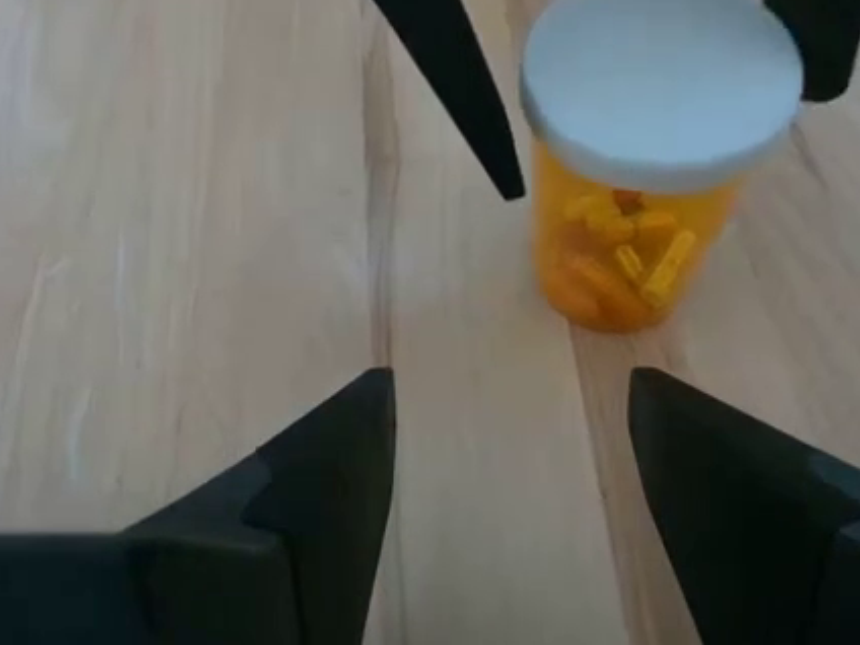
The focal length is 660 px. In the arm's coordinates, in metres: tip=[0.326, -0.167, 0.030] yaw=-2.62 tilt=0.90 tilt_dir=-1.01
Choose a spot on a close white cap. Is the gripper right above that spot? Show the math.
Close white cap: at (660, 55)
Going straight down, the gripper lands at: (513, 466)
Error right in the image ≈ 0.025 m
Error up in the image ≈ 0.045 m
Image right, in the arm's axes = (cos(yaw), sin(yaw)) = (cos(-2.62), sin(-2.62)) = (-0.867, -0.498)
Image up, in the arm's axes = (-sin(yaw), cos(yaw)) = (0.498, -0.867)
Move = error right × image right + error up × image up = 0.025 × (-0.867, -0.498) + 0.045 × (0.498, -0.867) = (0.001, -0.051) m
Goal = tip + move = (0.326, -0.167) + (0.001, -0.051) = (0.327, -0.218) m
Length of the move = √(0.001² + (-0.051)²) = 0.051 m
Lined up (within 0.02 m)? 0.051 ≥ 0.02, so no
